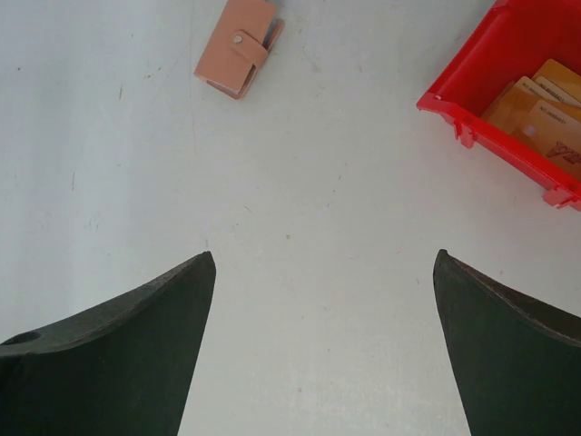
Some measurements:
### Which side of the tan cards near [574, 145] would you tap to send it away from the middle of the picture, right or left?
[A] right [B] left
B

### Which image half, left or right, should the arm drop a lid in so it shares a side with the part of the red bin near [475, 64]?
[A] right [B] left
A

### To approach the tan cards near [574, 145] from its side facing away from the gripper, should you come in from the right or left, in the camera's view?
[A] left [B] right
B

